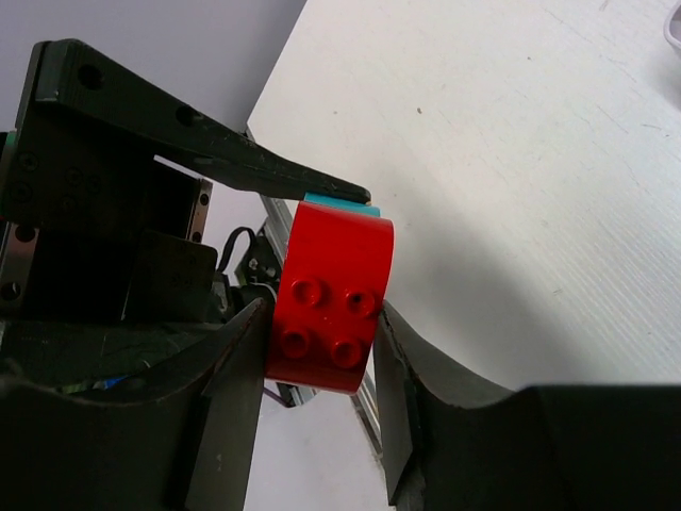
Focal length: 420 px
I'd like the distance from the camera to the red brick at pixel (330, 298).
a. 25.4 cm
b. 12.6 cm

b.

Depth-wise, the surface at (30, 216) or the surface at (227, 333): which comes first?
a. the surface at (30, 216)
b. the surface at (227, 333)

b.

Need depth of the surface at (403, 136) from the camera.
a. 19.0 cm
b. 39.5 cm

b.

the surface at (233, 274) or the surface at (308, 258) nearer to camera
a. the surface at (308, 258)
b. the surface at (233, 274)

a.

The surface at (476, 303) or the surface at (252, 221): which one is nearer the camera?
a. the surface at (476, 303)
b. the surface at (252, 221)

a.

